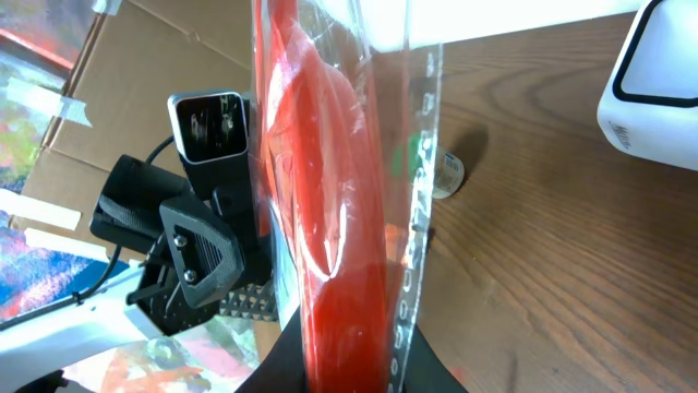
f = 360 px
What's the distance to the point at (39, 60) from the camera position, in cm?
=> It's 75.8 centimeters away.
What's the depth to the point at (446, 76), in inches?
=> It's roughly 25.4 inches from the lens.
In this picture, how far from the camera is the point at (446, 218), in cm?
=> 49.6 centimeters or so.
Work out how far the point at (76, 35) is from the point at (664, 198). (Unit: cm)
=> Around 103.5 centimeters, point to point.
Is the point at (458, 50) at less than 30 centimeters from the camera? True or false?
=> False.
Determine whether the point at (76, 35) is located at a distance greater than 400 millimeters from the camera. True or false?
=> True.
